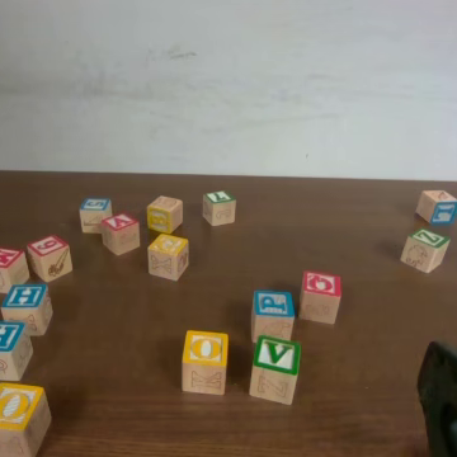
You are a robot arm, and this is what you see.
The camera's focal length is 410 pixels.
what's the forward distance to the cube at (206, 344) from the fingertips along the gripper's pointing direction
15 cm.
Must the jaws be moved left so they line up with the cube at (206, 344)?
No.
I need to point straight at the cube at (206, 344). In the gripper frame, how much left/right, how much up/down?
1 cm to the right, then 13 cm down.
